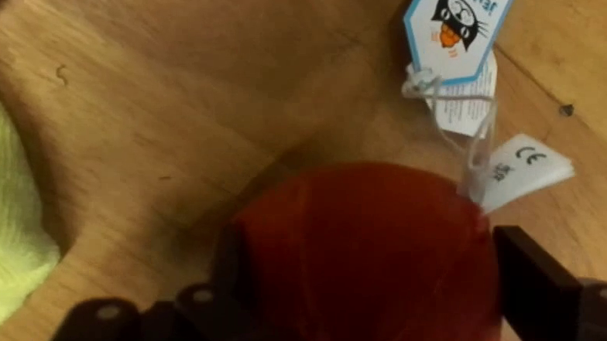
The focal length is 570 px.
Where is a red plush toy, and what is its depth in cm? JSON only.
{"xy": [371, 243], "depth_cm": 14.3}
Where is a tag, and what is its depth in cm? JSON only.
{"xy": [453, 18], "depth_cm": 18.7}
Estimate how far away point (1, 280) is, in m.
0.158
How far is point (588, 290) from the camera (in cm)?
12.2
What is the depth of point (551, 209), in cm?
21.5
